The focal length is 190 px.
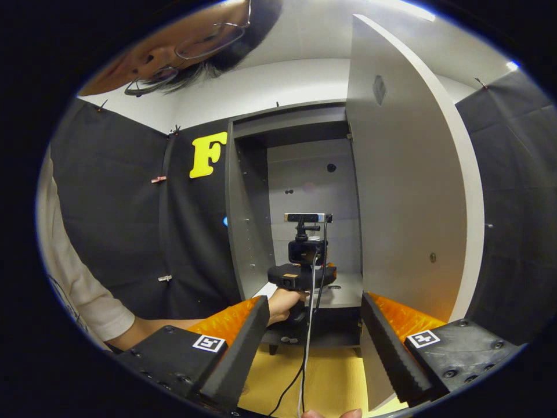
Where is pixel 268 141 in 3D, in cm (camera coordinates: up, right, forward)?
(29.3, -4.5, 68.1)

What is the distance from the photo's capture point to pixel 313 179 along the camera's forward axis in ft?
2.500

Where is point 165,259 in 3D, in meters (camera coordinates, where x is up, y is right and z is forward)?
(-0.313, -0.664, 0.888)

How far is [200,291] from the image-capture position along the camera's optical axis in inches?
35.34

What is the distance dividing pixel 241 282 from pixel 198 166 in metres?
0.810

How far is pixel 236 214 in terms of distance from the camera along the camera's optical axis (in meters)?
0.516

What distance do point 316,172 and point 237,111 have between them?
73.6 cm

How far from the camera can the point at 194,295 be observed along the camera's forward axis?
2.915 ft

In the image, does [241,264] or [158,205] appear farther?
[158,205]

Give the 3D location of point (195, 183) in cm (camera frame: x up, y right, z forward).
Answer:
(16.4, -47.3, 97.6)

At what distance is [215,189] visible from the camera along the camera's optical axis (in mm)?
978

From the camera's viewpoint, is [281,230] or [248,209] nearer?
[248,209]

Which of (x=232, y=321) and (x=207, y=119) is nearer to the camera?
(x=232, y=321)

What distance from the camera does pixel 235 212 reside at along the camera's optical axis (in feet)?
1.686

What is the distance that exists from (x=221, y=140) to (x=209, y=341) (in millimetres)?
1102

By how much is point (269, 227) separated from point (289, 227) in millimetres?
87

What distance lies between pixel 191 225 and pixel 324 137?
823 mm

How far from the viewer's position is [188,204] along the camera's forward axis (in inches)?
37.66

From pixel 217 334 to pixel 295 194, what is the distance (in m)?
0.721

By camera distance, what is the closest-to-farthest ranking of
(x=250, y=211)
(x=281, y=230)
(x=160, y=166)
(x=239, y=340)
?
(x=239, y=340) → (x=250, y=211) → (x=281, y=230) → (x=160, y=166)

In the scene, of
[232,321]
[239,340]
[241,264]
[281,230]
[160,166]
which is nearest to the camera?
[239,340]

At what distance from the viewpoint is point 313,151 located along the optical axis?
0.759 m

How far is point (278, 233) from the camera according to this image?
0.795 m
